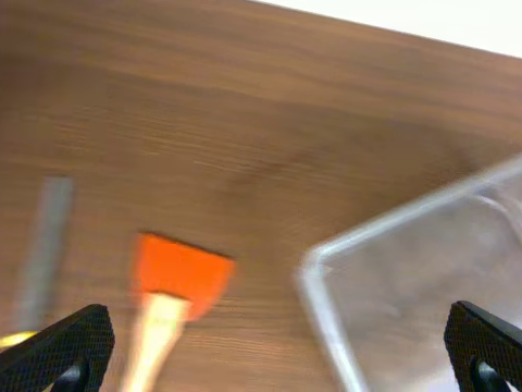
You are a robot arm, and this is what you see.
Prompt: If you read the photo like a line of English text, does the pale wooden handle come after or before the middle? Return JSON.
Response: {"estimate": "before"}

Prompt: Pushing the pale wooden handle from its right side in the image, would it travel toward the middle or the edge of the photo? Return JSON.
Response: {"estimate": "the edge"}

